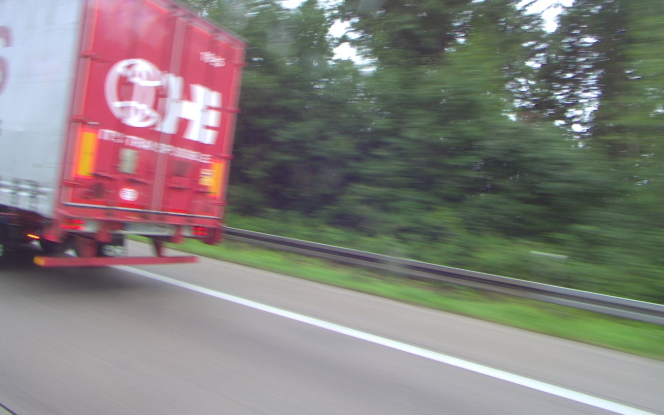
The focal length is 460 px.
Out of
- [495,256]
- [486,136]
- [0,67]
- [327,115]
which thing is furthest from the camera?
[327,115]

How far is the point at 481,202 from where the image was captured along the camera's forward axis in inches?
550

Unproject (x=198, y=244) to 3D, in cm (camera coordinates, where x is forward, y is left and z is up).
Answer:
(608, 174, -46)

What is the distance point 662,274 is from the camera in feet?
34.4

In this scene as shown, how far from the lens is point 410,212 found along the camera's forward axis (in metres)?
14.9

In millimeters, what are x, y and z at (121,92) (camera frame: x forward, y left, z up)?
(5011, 2260, 1181)

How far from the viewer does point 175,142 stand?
18.8 ft

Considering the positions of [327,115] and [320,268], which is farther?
[327,115]

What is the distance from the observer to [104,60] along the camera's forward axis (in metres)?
4.97

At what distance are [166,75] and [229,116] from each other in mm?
1212

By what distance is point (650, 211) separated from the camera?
1347cm

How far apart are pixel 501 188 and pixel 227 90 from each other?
11.0m

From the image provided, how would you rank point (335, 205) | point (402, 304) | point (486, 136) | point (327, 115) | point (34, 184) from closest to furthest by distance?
point (34, 184) → point (402, 304) → point (486, 136) → point (335, 205) → point (327, 115)

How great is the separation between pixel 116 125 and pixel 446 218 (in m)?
11.0

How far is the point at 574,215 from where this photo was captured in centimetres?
1410

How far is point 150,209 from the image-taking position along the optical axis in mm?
5514

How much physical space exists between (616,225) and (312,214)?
11.1 meters

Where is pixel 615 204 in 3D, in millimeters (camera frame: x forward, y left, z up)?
(14573, -9010, 72)

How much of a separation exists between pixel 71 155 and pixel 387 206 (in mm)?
11775

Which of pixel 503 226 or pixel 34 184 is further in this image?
pixel 503 226

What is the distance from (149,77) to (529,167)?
1146 centimetres

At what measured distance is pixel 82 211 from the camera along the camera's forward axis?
496 cm

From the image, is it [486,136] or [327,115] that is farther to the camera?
[327,115]
